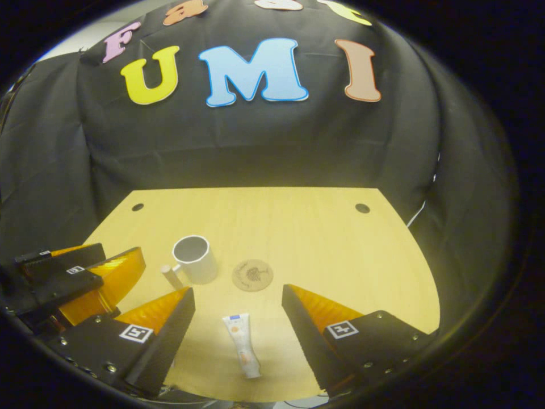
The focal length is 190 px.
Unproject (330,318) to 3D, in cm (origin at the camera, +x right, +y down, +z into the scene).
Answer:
(3.9, 7.6, 8.6)

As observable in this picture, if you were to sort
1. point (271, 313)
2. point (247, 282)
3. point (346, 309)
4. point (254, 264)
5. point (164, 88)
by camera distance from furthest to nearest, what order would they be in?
1. point (164, 88)
2. point (254, 264)
3. point (247, 282)
4. point (271, 313)
5. point (346, 309)

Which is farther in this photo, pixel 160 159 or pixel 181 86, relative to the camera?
pixel 160 159

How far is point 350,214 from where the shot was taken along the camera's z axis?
1.764 ft

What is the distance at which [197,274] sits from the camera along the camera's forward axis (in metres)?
0.294

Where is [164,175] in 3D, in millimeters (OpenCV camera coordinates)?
(-472, -154, 700)

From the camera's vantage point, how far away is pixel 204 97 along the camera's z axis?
0.511 metres

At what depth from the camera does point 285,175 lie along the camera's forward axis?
0.685 metres

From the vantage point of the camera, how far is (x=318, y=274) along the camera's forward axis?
355mm

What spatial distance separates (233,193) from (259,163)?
160 millimetres

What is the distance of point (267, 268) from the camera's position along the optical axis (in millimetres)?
365

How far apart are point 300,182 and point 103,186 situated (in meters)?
1.128

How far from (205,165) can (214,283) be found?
0.519 meters

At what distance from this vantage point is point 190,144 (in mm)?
618

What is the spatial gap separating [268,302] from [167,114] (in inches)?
30.06

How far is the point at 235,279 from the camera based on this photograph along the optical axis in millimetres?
340

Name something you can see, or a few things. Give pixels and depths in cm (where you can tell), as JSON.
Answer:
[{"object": "round brown coaster", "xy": [252, 275], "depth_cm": 35.0}, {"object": "white toothpaste tube", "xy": [242, 343]}, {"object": "cup", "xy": [195, 258]}, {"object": "light wooden desk", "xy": [305, 238], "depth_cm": 45.4}]

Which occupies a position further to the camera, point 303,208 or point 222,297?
point 303,208
